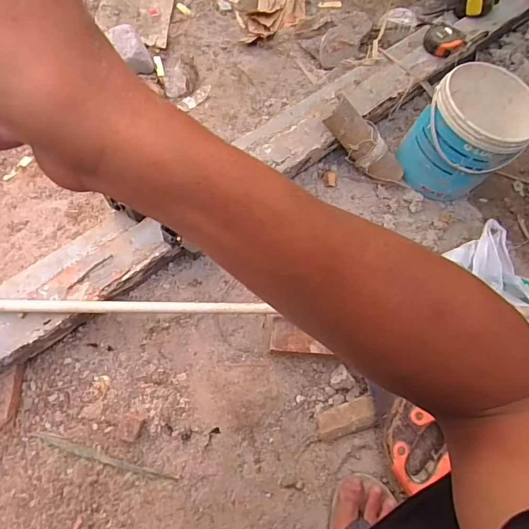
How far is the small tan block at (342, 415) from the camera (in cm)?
63.3
